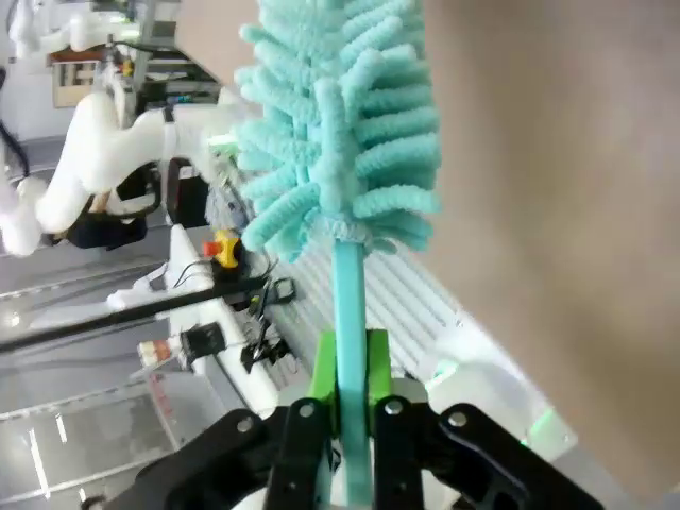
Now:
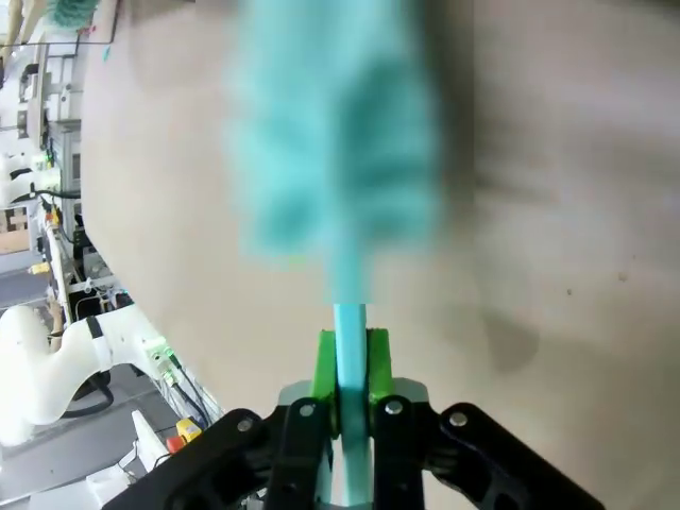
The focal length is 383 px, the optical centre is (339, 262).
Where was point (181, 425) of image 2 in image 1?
[219, 233]
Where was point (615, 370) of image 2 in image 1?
[587, 19]
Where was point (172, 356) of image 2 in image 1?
[232, 159]
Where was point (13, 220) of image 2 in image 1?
[80, 74]
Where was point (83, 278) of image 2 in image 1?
hidden
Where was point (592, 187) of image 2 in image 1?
out of view
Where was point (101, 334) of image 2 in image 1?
[173, 120]
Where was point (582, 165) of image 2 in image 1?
out of view
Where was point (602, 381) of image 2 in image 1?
[581, 27]
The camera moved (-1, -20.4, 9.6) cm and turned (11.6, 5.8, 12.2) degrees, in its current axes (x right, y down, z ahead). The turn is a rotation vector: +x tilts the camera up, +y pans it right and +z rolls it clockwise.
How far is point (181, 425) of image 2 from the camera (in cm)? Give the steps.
Match in image 1: (219, 233)
Lens distortion: too large to triangulate
Depth ~ 81.5 cm
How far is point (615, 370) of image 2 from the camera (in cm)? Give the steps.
Match in image 1: (587, 19)
Lens distortion: too large to triangulate
Depth ~ 13.6 cm
